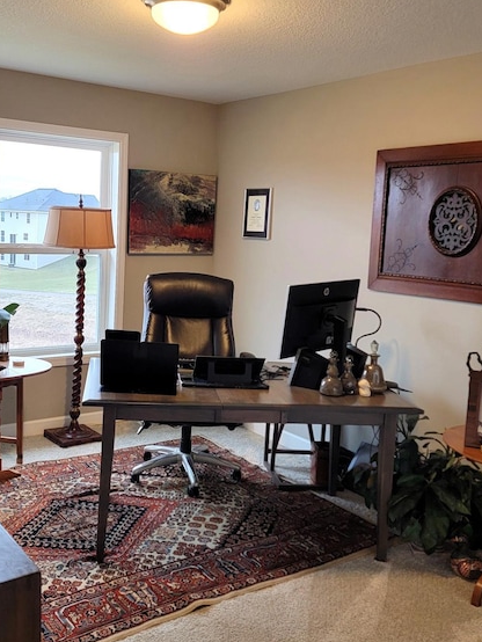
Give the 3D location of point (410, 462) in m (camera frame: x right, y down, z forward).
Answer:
(0.87, 0.73, 3.26)

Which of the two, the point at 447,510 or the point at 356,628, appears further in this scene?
the point at 447,510

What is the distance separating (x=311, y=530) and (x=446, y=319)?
1360mm

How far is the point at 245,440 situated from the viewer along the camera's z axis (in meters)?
4.55

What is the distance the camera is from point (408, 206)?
3.60 meters

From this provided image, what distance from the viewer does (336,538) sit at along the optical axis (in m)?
3.15

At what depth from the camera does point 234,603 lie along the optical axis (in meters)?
2.54

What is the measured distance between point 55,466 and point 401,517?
6.68 ft

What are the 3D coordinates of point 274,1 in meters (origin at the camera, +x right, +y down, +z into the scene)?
(0.14, -1.35, 2.55)

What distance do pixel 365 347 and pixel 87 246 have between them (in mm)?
1888

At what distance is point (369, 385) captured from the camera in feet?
10.1

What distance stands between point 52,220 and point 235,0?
73.5 inches

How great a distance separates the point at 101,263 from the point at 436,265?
8.07 feet

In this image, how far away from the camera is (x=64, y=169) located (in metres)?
4.36

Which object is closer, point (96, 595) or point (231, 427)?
point (96, 595)

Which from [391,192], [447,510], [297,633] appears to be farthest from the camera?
[391,192]

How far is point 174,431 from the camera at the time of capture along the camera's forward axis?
460 cm

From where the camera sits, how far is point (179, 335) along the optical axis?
3.79 metres

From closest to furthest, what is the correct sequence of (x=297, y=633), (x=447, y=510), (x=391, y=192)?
(x=297, y=633) < (x=447, y=510) < (x=391, y=192)

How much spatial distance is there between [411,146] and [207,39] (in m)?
1.32

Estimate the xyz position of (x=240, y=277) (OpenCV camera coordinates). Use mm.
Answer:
(-10, -349, 4857)

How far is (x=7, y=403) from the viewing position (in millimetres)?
4136

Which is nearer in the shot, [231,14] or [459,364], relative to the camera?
[231,14]
